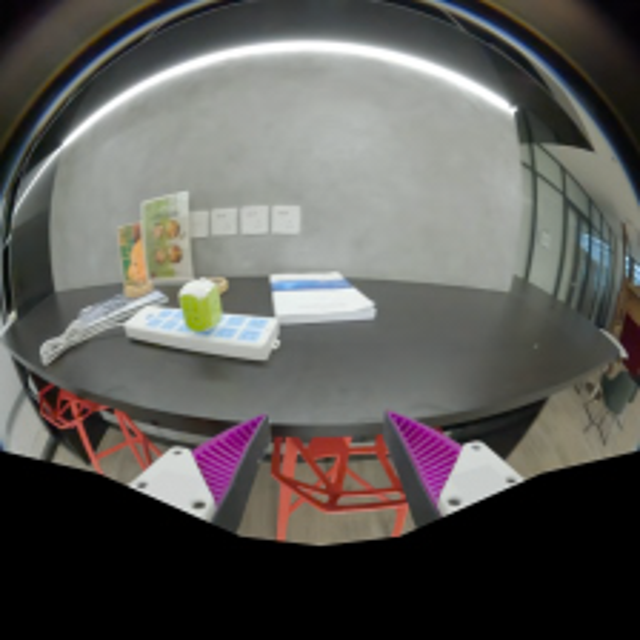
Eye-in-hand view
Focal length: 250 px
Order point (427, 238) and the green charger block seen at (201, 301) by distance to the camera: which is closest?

green charger block seen at (201, 301)

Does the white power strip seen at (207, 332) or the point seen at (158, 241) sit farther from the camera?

point seen at (158, 241)

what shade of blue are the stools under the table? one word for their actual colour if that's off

Red

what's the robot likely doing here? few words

Possibly handling a plug or adapter

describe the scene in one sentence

A two-fingered gripper faces a dark table against a grey wall, with a white power strip, a green and white block, a stack of papers and some upright leaflets on it.

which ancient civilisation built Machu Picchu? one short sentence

The Inca built Machu Picchu in the 15th century.

